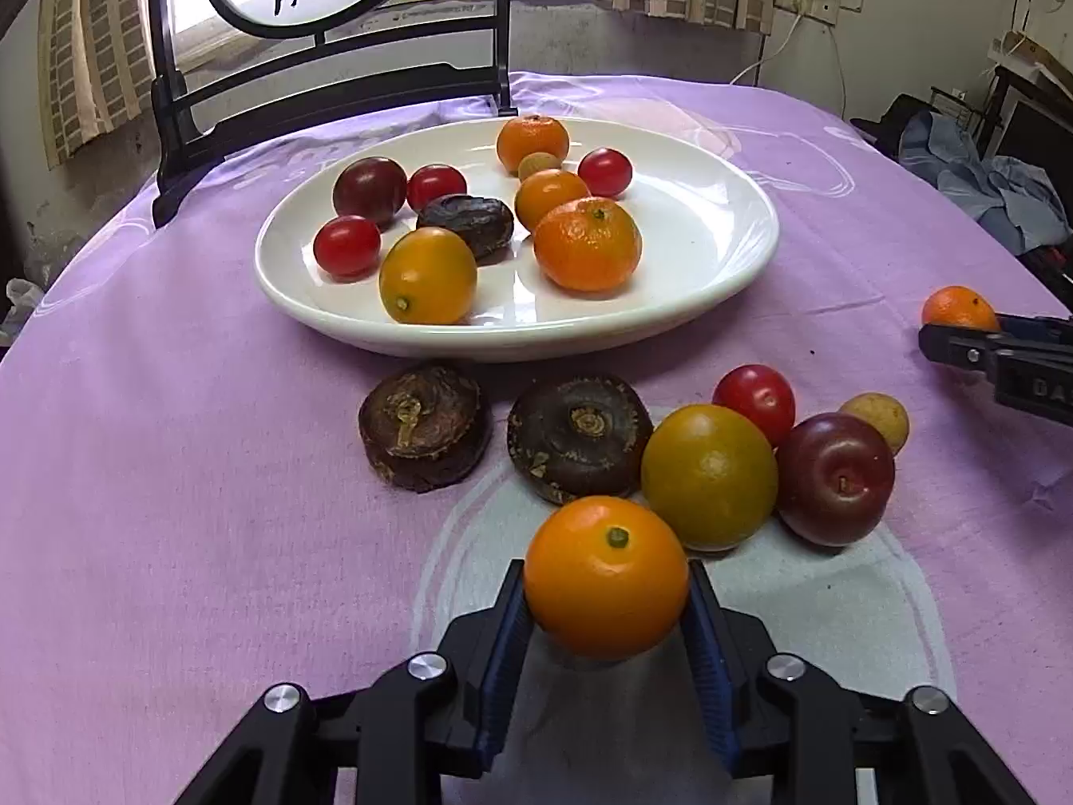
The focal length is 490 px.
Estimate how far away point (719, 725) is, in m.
0.073
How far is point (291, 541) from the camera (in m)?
0.126
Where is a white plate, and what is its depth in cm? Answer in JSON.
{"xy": [711, 228], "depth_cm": 23.2}
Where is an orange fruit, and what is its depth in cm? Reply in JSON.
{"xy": [604, 568], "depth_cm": 9.3}
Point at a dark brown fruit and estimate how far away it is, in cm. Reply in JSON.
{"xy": [422, 423], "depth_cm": 13.5}
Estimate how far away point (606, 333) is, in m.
0.140
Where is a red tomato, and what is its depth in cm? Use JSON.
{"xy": [755, 391], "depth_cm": 14.2}
